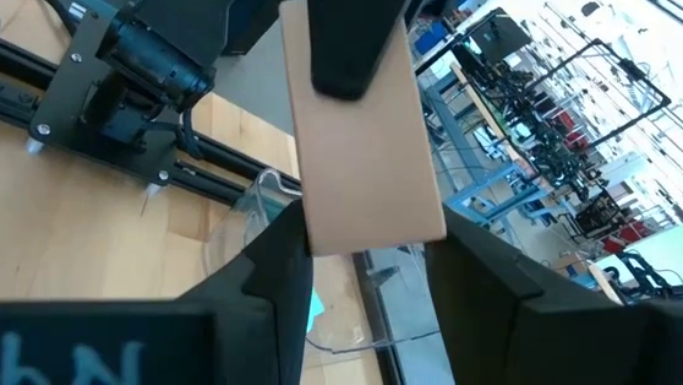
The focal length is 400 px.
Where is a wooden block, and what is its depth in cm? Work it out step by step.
Position in the image: (371, 200)
Edges: (295, 130), (420, 110)
Size in the image = sqrt((420 - 295)^2 + (130 - 110)^2) = 127 px
Physical size: about 3.2 cm
Distance from the camera = focal length * physical size / size in the image = 400 * 3.2 / 127 = 10.1 cm
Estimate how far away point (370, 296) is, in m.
0.554
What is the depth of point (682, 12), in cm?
312.3
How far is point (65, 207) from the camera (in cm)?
32.7
